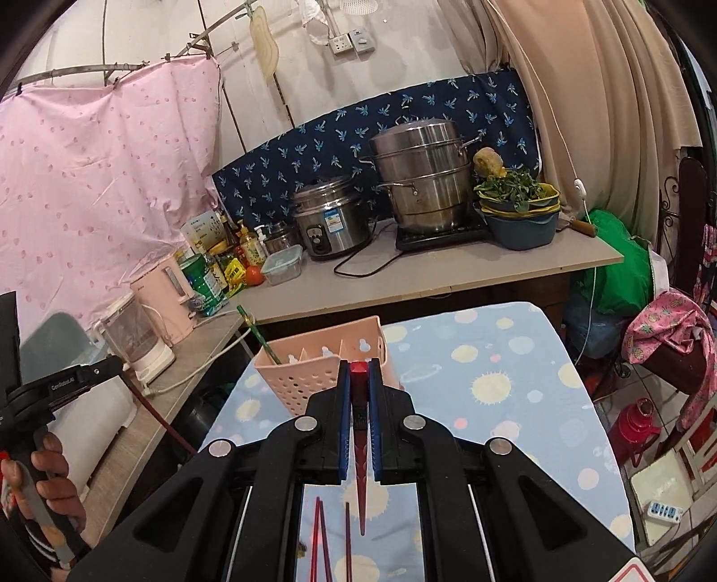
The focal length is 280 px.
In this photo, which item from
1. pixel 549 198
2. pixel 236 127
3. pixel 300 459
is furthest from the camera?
pixel 236 127

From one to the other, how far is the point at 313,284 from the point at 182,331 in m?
0.450

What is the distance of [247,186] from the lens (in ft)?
3.799

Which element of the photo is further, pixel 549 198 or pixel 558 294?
pixel 558 294

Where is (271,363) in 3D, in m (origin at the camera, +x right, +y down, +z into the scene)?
(-0.139, 0.098, 0.410)

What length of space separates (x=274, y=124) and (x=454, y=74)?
0.847m

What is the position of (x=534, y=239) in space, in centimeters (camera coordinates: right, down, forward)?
(44.7, -15.8, 60.1)

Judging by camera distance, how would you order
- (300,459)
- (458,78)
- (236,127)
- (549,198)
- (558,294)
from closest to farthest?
(300,459) → (549,198) → (558,294) → (458,78) → (236,127)

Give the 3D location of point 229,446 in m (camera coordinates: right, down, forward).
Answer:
(-0.035, 0.039, 0.061)

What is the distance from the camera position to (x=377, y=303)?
25.68 inches

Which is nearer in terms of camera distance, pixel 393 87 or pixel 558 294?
pixel 558 294

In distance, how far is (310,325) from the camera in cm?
77.7

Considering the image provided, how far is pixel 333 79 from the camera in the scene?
92.3 centimetres

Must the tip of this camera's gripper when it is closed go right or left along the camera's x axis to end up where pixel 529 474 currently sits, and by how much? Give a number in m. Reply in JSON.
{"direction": "right", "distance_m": 0.040}

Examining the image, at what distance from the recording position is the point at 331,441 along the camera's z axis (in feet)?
0.233

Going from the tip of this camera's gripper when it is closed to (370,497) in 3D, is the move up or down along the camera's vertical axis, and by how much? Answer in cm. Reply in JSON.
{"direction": "down", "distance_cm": 21.3}

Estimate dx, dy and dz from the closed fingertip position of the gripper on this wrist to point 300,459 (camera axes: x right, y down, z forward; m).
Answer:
(-0.017, 0.006, -0.064)

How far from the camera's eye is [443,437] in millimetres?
65

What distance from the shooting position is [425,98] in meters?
0.829

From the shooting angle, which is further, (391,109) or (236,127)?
(236,127)

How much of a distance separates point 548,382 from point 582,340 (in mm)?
652

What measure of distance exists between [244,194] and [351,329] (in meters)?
1.115

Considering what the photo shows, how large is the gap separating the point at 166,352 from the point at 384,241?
79.9 centimetres

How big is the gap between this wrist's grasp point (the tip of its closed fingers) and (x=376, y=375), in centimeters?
2.6

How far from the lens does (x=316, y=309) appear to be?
27.42 inches

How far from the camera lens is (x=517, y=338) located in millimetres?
435

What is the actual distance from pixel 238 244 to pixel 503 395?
1.142 metres
